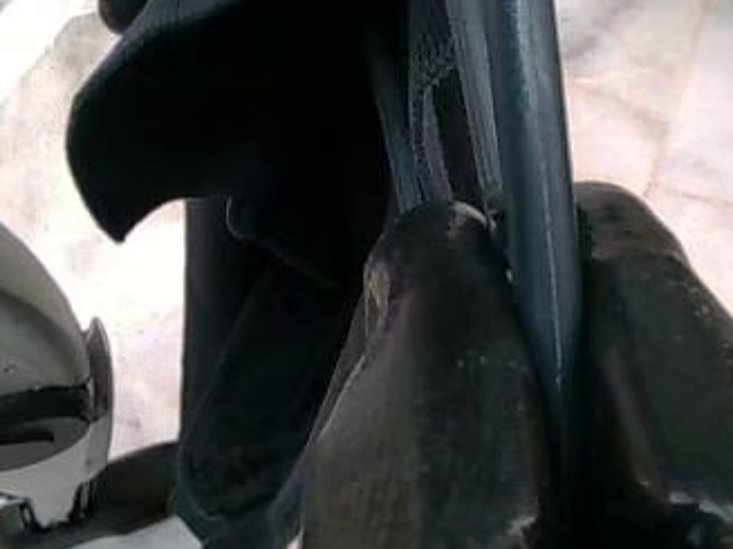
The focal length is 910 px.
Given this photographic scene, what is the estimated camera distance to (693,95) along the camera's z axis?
1105 millimetres

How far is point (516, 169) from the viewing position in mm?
69

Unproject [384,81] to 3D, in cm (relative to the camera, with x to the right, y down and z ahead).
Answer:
(0.3, -2.6, 12.1)

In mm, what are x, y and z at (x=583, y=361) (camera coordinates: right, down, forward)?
(16, 6, 65)

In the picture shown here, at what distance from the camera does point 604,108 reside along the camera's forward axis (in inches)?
43.10

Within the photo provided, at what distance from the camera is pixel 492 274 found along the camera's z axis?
69 mm

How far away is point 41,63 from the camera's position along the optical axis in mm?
1112

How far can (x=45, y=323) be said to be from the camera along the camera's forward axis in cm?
45.2

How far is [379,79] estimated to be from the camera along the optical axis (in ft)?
0.402

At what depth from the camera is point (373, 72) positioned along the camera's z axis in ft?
0.406

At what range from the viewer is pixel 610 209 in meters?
0.075

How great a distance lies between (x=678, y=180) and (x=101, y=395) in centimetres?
74.4

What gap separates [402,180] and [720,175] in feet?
3.312

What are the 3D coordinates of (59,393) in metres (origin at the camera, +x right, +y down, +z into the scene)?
(-0.161, 0.063, 0.488)

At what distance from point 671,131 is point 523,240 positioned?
1.080 meters
